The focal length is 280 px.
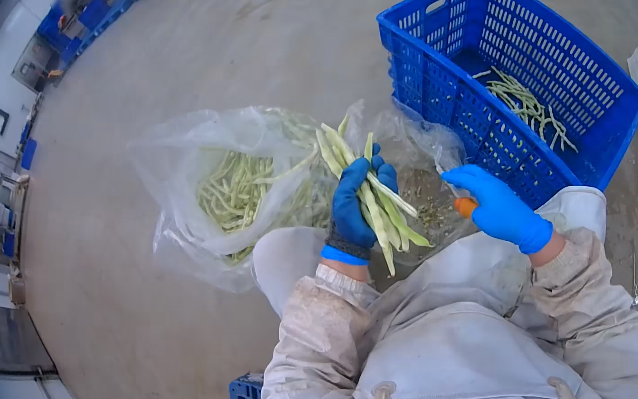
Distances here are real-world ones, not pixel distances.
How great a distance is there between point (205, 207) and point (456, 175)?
71.9 cm

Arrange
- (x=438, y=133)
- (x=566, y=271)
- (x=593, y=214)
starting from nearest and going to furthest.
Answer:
(x=566, y=271) → (x=593, y=214) → (x=438, y=133)

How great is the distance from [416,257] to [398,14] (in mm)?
701

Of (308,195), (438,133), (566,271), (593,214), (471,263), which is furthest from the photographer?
(438,133)

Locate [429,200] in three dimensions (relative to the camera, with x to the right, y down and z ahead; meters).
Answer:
(0.352, 0.004, 0.841)

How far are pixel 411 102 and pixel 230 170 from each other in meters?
0.622

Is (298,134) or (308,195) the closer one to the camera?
(308,195)

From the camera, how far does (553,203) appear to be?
373mm

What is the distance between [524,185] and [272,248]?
61.0 cm

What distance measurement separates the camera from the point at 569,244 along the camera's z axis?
0.758 ft

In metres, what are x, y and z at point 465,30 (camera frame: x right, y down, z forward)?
(0.555, -0.698, 0.862)

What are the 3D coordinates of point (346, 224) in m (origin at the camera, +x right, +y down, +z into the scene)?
(0.036, 0.033, 0.370)

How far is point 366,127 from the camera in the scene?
2.544 ft

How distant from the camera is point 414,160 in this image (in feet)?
2.562

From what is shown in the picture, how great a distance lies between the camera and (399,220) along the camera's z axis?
1.092ft

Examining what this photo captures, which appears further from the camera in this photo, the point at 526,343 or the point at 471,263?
the point at 471,263

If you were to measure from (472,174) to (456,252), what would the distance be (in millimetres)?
310

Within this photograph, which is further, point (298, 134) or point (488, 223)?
point (298, 134)

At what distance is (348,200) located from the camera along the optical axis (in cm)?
37.0

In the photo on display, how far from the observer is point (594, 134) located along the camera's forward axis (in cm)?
60.5

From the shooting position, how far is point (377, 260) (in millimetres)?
837

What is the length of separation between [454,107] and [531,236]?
489mm

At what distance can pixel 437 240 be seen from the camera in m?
0.749
